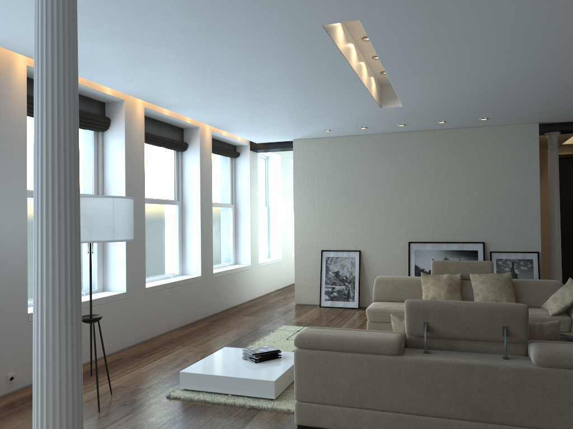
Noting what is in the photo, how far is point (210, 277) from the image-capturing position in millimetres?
8014

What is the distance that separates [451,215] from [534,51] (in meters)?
4.01

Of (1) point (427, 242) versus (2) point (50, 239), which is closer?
(2) point (50, 239)

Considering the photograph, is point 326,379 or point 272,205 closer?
point 326,379

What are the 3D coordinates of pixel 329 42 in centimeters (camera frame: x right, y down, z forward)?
(36, -144, 413)

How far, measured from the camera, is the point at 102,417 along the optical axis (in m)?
3.85

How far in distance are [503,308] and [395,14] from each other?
7.19 feet

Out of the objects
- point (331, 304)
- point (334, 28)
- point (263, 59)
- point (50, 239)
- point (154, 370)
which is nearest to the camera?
point (50, 239)

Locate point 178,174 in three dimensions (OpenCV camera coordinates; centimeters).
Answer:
(-170, -63, 782)

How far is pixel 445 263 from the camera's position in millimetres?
6733

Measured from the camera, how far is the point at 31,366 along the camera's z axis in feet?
15.3

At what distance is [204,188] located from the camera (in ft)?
25.8

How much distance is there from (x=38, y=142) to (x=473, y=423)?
295 cm

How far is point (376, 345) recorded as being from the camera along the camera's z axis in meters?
3.36

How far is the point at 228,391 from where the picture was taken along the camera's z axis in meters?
4.23

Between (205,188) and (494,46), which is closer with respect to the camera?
(494,46)

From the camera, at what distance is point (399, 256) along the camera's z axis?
837cm

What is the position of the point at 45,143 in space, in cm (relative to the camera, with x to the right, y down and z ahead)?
(-91, -27, 187)

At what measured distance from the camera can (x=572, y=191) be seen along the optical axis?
10202mm

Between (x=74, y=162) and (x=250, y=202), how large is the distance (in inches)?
303

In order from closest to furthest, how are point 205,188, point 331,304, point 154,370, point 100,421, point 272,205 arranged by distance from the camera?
1. point 100,421
2. point 154,370
3. point 205,188
4. point 331,304
5. point 272,205

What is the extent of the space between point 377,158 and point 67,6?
23.0ft

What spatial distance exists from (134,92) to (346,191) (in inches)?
167
